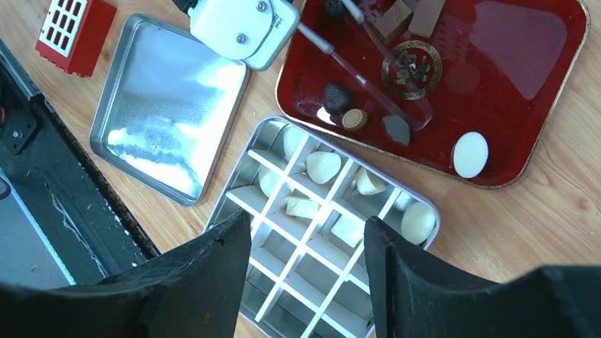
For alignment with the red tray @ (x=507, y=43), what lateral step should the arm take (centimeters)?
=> right 17.1 cm
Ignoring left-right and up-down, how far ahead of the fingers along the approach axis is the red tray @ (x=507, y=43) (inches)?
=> 7.7 in
